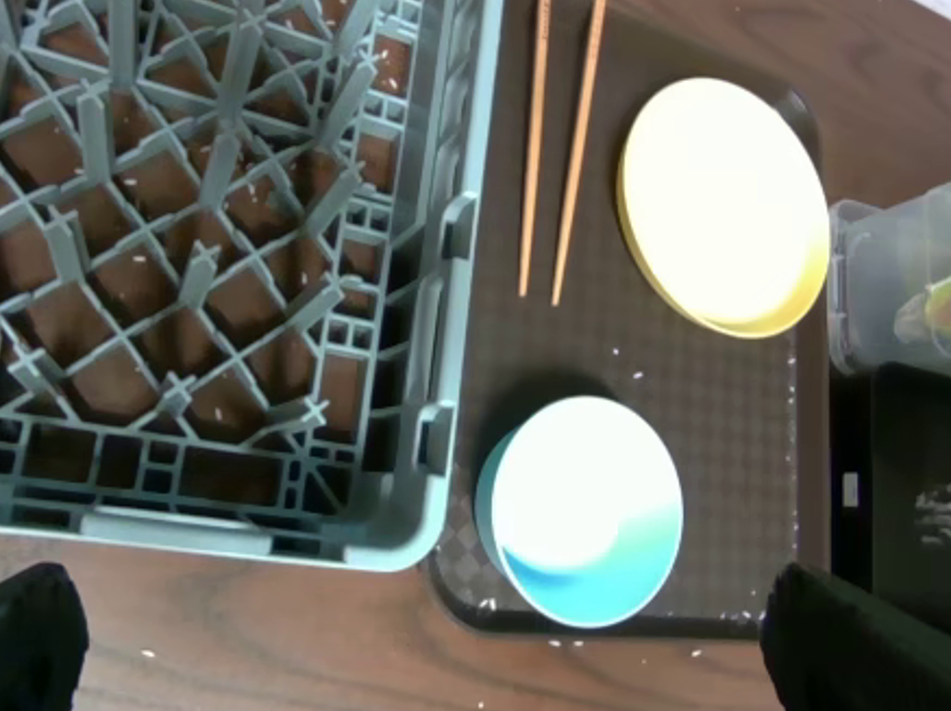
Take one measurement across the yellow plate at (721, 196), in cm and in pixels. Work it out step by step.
True span ≈ 18.5 cm
Edges: (656, 93), (789, 325)
Apparent span = √((789 - 656)² + (325 - 93)²) = 267 px
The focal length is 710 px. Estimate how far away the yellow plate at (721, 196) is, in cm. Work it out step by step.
Depth = focal length × true span / apparent span = 710 × 18.5 / 267 = 49.2 cm
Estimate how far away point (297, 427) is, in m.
0.352
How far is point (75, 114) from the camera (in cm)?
34.5
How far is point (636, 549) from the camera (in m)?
0.403
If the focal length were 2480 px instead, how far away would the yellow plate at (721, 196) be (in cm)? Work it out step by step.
Depth = focal length × true span / apparent span = 2480 × 18.5 / 267 = 171.8 cm
